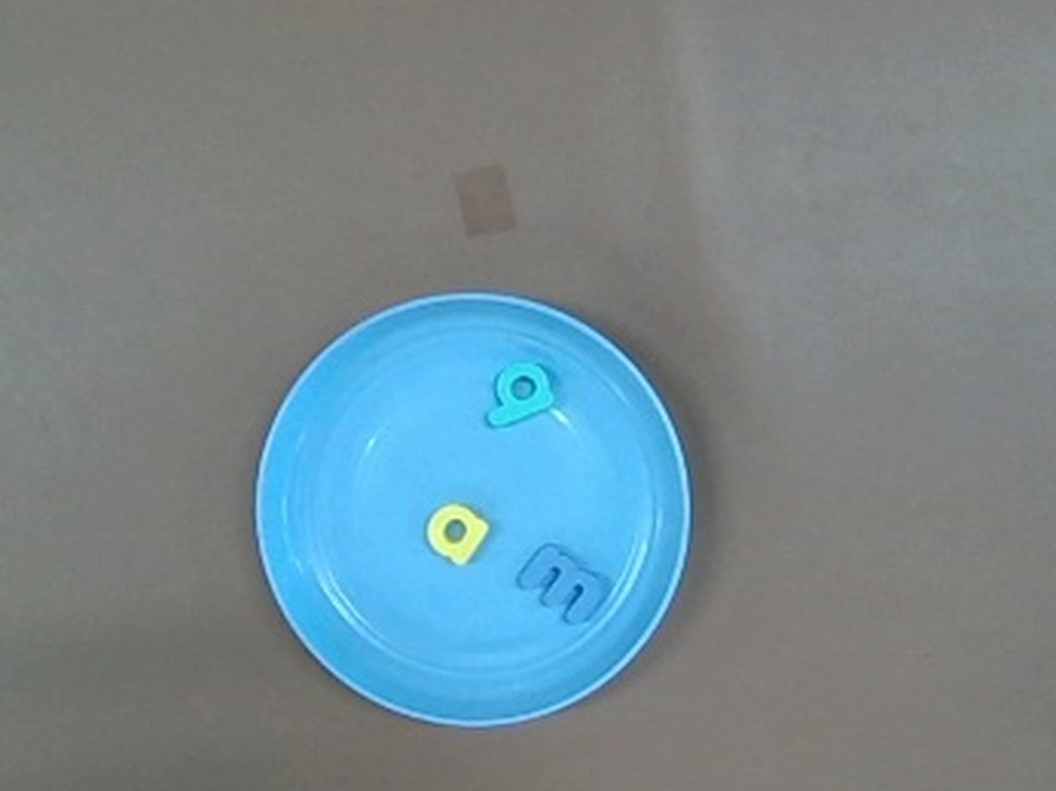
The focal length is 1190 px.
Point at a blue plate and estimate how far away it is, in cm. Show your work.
Location: (340, 609)
Edge pixels: (254, 510), (691, 510)
Span in the image = 691 − 254 = 437 px
Actual span ≈ 19.9 cm
Depth = focal length × actual span / span in the image = 1190 × 19.9 / 437 = 54.2 cm
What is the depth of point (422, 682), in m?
0.56
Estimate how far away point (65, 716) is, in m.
0.57
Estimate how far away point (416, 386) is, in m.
0.55
